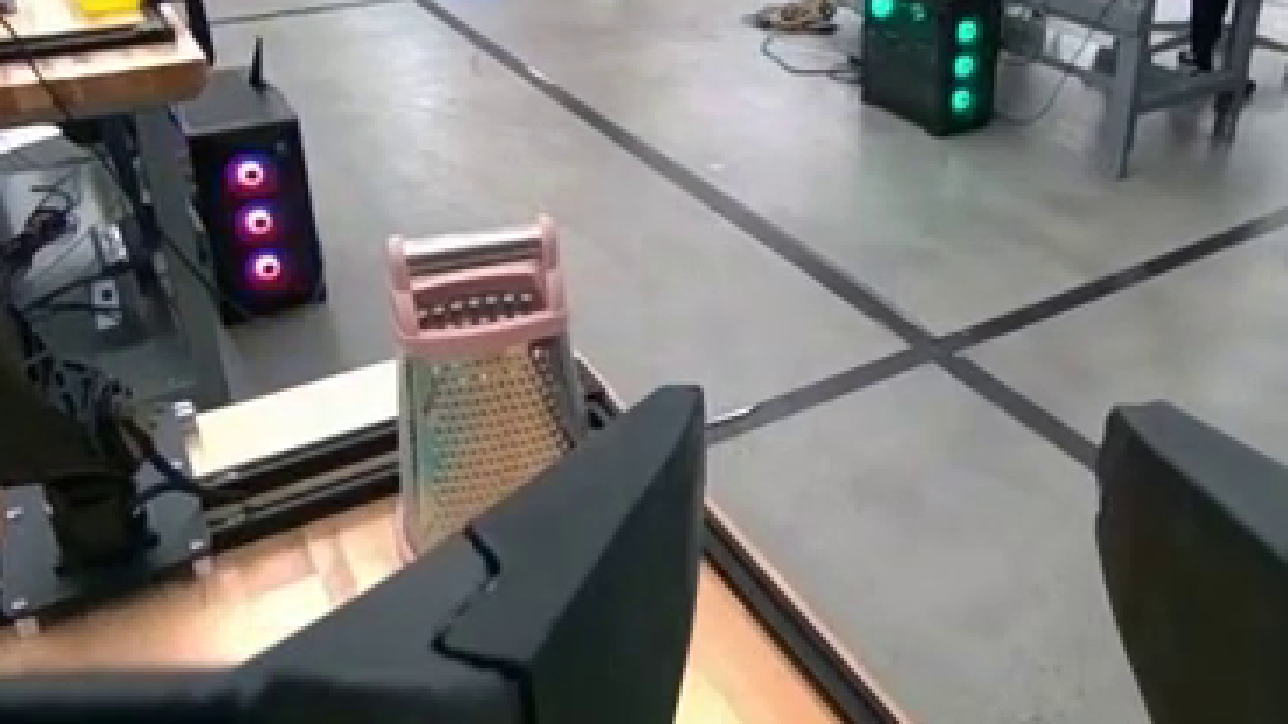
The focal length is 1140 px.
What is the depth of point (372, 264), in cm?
292.2
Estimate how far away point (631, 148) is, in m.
3.676
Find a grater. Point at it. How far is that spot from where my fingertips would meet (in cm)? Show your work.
Where the fingertips would meet: at (912, 434), depth ≈ 10.9 cm
Grater: at (477, 299), depth ≈ 75.0 cm
Ahead = object depth - fingertip depth = 75.0 - 10.9 = 64.1 cm
Right of the fingertips ≈ -22.4 cm
Down from the fingertips ≈ 2.0 cm
Total distance = √(ahead² + right² + down²) = √(64.1² + (-22.4)² + 2.0²) = 67.9 cm
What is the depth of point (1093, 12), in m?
3.475
